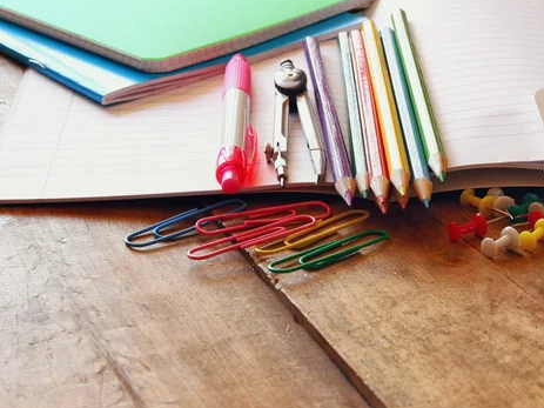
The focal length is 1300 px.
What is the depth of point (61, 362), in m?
0.489
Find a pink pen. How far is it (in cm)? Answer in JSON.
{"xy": [236, 128], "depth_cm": 59.3}
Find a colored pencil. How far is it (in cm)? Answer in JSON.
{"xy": [369, 121], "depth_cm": 58.9}
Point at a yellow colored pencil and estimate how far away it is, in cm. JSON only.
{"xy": [385, 109], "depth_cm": 59.5}
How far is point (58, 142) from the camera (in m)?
0.602
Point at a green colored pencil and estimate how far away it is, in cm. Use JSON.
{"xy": [408, 119], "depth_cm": 59.0}
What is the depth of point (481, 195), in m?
0.584
